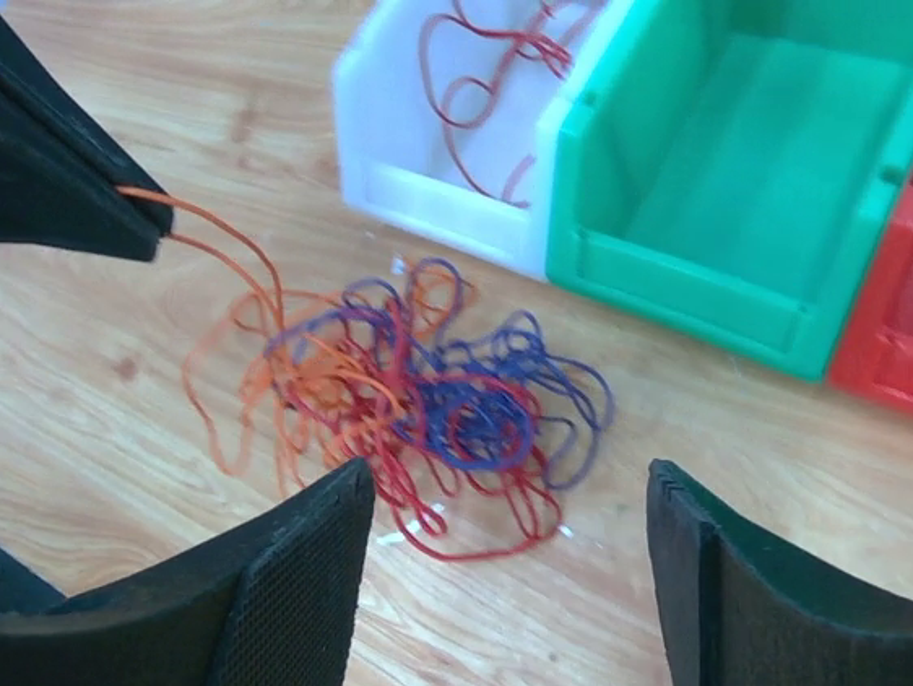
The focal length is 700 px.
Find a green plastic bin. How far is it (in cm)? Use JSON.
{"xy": [744, 129], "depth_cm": 33.3}
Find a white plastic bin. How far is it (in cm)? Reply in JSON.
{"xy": [405, 186], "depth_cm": 32.6}
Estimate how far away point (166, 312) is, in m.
0.403
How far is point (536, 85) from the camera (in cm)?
37.7
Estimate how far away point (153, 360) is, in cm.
39.3
